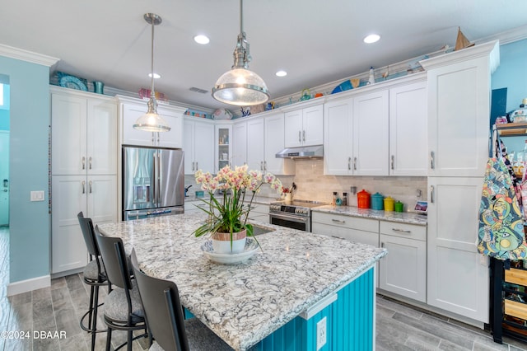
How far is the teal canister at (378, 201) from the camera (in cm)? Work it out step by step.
Edge pixels: (377, 192), (377, 210)
True size ≈ 23.9 cm
Size in the image = 210 − 192 = 18 px
Focal length ≈ 250 px
Depth = focal length × true size / size in the image = 250 × 23.9 / 18 = 331.9 cm
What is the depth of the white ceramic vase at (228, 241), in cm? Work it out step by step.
Edge pixels: (212, 243), (246, 240)
True size ≈ 18.9 cm
Size in the image = √((246 − 212)² + (243 − 240)²) = 34 px
Depth = focal length × true size / size in the image = 250 × 18.9 / 34 = 139.0 cm
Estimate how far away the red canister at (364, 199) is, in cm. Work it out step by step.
Edge pixels: (363, 189), (363, 209)
True size ≈ 26.9 cm
Size in the image = 209 − 189 = 20 px
Depth = focal length × true size / size in the image = 250 × 26.9 / 20 = 336.2 cm
